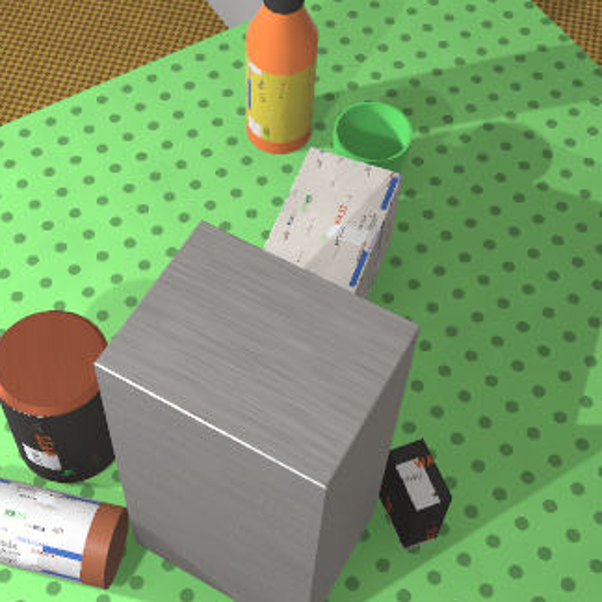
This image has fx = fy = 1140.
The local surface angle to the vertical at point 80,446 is 0°.
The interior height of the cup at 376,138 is 51 mm.
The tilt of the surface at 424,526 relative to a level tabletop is 90°.
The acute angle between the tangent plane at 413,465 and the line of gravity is 90°.
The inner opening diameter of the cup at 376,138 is 56 mm.
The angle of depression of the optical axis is 58°.
